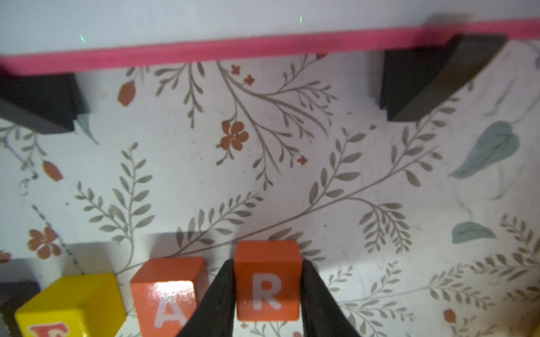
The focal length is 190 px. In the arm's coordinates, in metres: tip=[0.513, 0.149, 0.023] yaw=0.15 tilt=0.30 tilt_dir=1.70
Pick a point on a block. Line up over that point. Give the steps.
Block: at (267, 261)
Where the gripper would land: (268, 273)
Error right in the image ≈ -0.001 m
Error up in the image ≈ 0.014 m
Image right, in the arm's axes = (cos(yaw), sin(yaw)) = (cos(0.15), sin(0.15)) = (0.989, 0.149)
Image up, in the arm's axes = (-sin(yaw), cos(yaw)) = (-0.149, 0.989)
Move = error right × image right + error up × image up = -0.001 × (0.989, 0.149) + 0.014 × (-0.149, 0.989) = (-0.003, 0.014) m
Target = tip + move = (0.513, 0.149) + (-0.003, 0.014) = (0.510, 0.163) m
Distance to move = √((-0.003)² + 0.014²) = 0.014 m
Lined up to begin with (within 0.02 m)? 0.014 < 0.02, so yes
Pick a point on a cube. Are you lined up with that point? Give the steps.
Cube: at (169, 282)
Where the gripper would land: (268, 273)
Error right in the image ≈ -0.044 m
Error up in the image ≈ 0.005 m (as if seen from straight overhead; perspective puts the point's pixel below the landing spot)
Image right, in the arm's axes = (cos(yaw), sin(yaw)) = (cos(0.15), sin(0.15)) = (0.989, 0.149)
Image up, in the arm's axes = (-sin(yaw), cos(yaw)) = (-0.149, 0.989)
Move = error right × image right + error up × image up = -0.044 × (0.989, 0.149) + 0.005 × (-0.149, 0.989) = (-0.044, -0.002) m
Target = tip + move = (0.513, 0.149) + (-0.044, -0.002) = (0.469, 0.147) m
Distance to move = √((-0.044)² + (-0.002)²) = 0.044 m
Lined up (within 0.02 m)? 0.044 ≥ 0.02, so no
